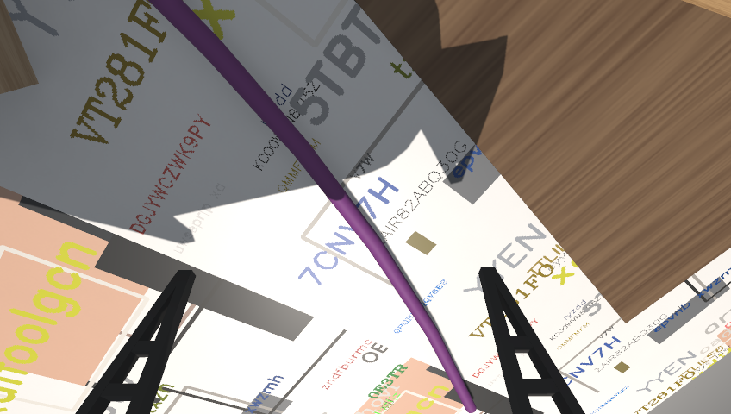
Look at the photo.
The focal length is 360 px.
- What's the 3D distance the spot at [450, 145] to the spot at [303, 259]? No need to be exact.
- ~8 centimeters.
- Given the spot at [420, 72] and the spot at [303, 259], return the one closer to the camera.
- The spot at [420, 72].
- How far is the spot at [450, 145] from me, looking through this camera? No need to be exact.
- ~14 centimeters.
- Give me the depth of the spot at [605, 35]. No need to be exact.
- ~13 centimeters.
